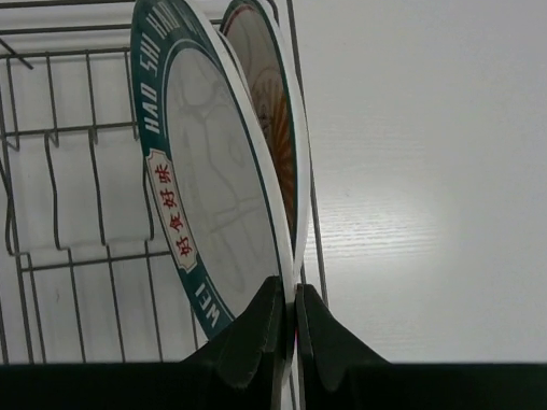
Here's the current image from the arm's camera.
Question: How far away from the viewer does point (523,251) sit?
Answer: It's 40.7 cm away.

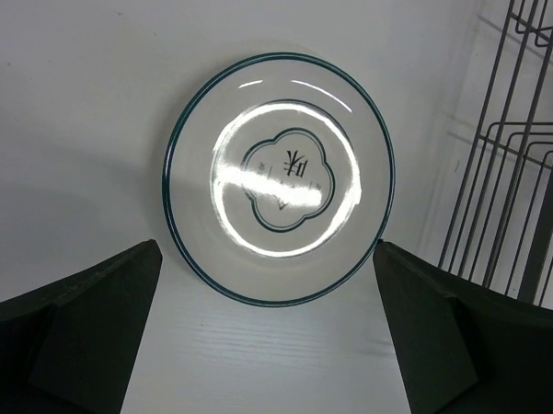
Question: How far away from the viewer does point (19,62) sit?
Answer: It's 20.2 cm away.

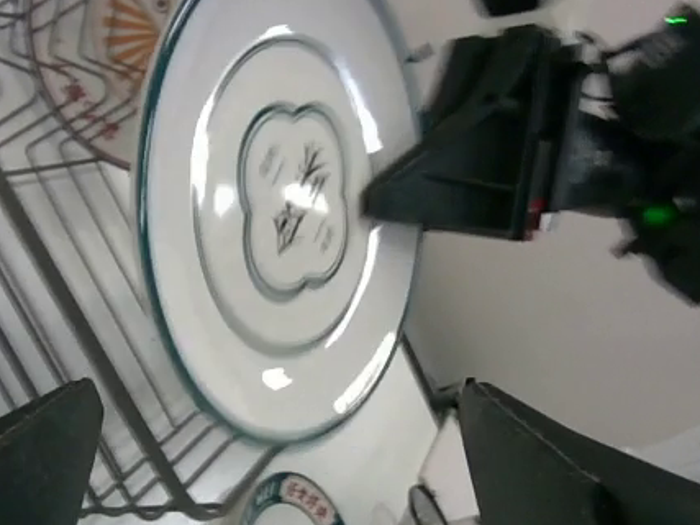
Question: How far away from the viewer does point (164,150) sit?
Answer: It's 17.5 cm away.

